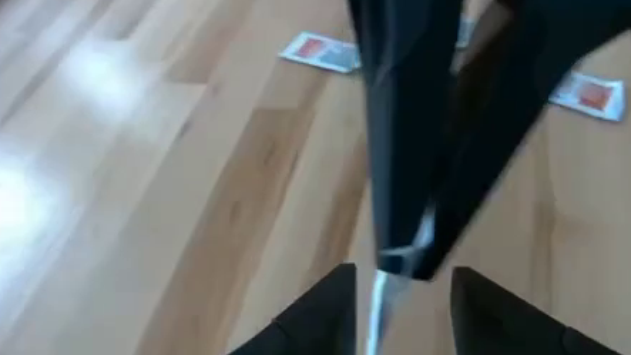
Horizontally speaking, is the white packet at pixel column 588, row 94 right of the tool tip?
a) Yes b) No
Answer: a)
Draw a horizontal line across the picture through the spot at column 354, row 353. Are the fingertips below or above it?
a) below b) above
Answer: b)
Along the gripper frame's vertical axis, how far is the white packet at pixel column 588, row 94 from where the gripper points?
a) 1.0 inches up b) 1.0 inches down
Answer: a)
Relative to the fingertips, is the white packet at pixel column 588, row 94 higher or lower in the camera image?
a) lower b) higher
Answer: b)
